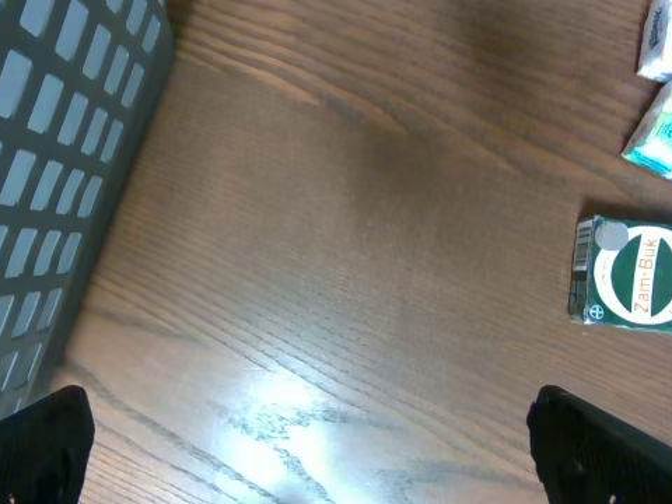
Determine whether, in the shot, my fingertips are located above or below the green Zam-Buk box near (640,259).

below

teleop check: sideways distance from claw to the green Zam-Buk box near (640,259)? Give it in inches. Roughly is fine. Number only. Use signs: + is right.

8

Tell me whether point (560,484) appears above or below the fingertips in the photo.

below

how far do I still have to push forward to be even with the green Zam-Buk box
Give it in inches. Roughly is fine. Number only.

6

